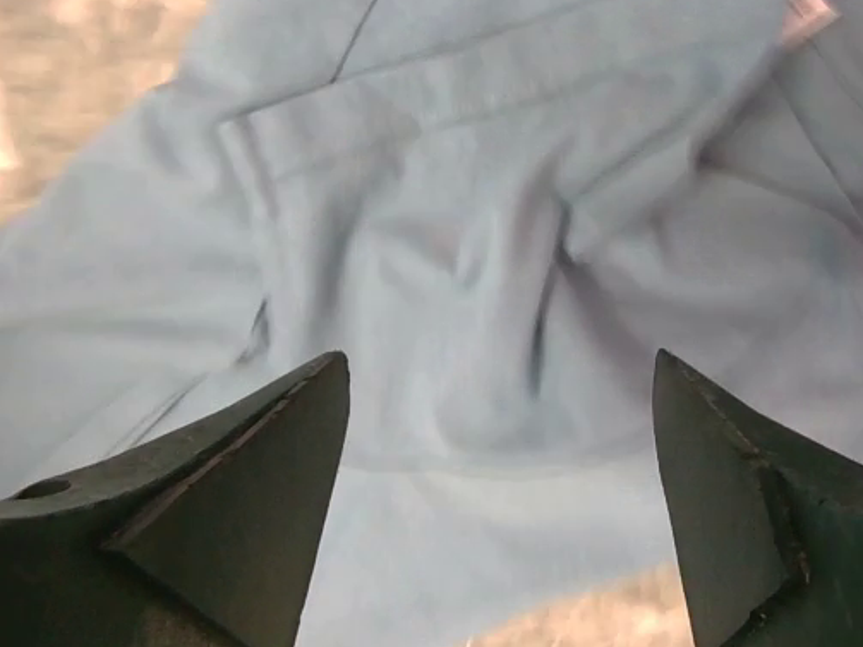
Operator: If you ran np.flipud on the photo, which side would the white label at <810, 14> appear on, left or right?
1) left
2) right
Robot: 2) right
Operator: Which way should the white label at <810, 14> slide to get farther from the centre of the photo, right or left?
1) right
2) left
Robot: 1) right
